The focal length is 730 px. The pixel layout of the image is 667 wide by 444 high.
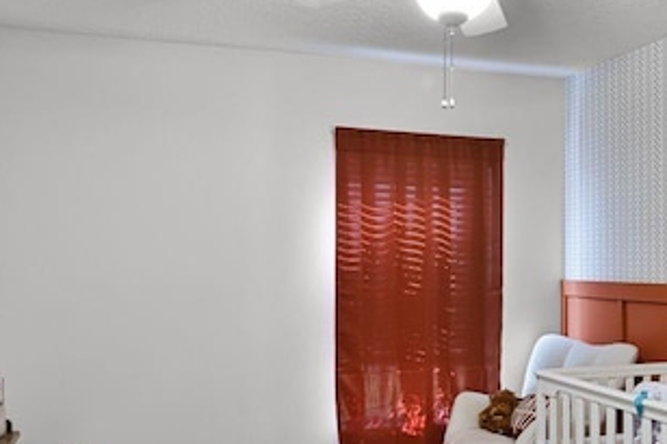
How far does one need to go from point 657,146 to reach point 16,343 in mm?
3102

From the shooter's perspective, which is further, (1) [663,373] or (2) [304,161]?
(2) [304,161]

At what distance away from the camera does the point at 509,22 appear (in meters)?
3.18

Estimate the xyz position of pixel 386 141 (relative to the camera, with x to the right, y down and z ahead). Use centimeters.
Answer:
(28, -41, 381)

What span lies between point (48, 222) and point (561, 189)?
2734 mm

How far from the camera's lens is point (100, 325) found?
3405 mm

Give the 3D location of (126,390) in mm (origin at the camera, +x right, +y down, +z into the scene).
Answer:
(-967, 796, 3407)

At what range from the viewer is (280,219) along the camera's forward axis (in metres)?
3.68

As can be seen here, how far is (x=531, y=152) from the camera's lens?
13.6 feet

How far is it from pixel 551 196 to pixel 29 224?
8.99 ft

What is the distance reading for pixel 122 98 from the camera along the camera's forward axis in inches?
137

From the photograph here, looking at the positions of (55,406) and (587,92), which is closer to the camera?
(55,406)

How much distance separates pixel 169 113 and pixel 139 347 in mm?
1117

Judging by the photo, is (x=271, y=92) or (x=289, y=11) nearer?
(x=289, y=11)

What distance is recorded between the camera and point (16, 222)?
3.34m

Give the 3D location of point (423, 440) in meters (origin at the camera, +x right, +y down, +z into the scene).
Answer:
(0.47, 1.15, 3.75)

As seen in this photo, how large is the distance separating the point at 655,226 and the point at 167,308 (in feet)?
7.74

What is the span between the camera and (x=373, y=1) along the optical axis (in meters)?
3.00

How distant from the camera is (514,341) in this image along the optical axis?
4.04 m

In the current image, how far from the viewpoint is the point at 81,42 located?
3461 mm

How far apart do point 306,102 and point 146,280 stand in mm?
1184
